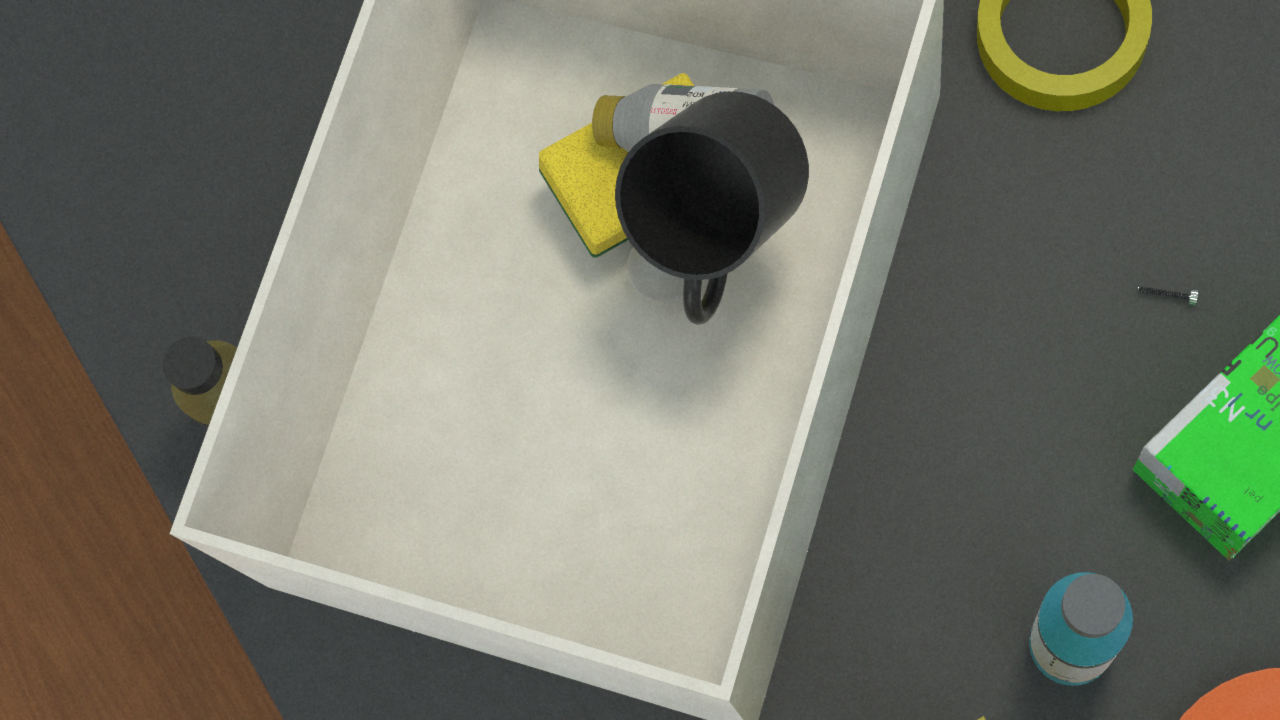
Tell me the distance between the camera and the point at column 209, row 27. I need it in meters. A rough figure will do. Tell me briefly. Somewhere near 1.31 meters.
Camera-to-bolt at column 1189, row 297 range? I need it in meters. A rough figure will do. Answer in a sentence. That's 1.18 meters.
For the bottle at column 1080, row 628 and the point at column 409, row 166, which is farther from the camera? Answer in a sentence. The point at column 409, row 166 is the more distant one.
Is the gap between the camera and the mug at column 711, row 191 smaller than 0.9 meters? No.
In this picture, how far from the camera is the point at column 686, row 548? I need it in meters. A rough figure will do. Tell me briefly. About 1.18 meters.
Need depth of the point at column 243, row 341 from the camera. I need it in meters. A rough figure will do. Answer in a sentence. The camera is 1.07 meters from the point at column 243, row 341.
